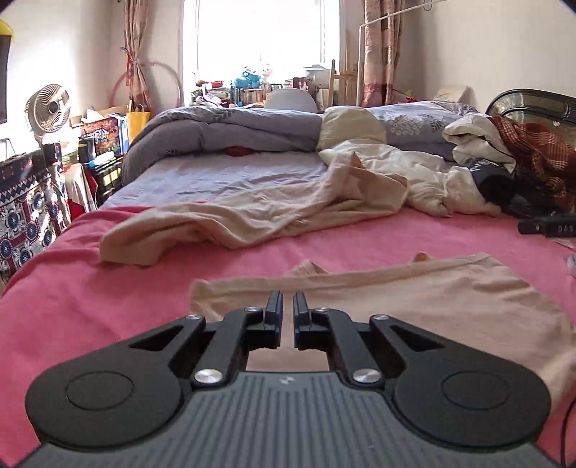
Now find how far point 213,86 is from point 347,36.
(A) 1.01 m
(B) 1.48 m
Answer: B
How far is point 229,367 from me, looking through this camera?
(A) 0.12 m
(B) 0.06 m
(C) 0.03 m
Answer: B
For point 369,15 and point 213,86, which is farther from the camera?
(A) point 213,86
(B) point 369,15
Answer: A
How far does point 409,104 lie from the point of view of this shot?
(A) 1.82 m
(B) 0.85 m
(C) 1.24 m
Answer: C
